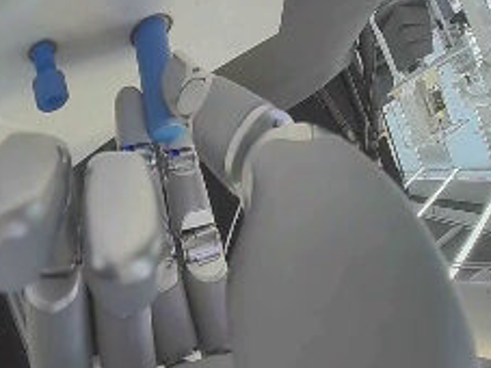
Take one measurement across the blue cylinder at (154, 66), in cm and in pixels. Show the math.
Real size ≈ 4.8 cm
Endpoints: (149, 18), (164, 141)
Size in the image = √((164 − 149)² + (141 − 18)²) = 124 px
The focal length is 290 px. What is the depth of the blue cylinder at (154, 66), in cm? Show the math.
Distance = focal length × real size / size in the image = 290 × 4.8 / 124 = 11.2 cm
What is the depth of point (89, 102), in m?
0.157
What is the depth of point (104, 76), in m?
0.145
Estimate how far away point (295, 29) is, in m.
0.257
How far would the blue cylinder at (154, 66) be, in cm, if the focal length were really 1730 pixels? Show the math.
Distance = focal length × real size / size in the image = 1730 × 4.8 / 124 = 67.0 cm
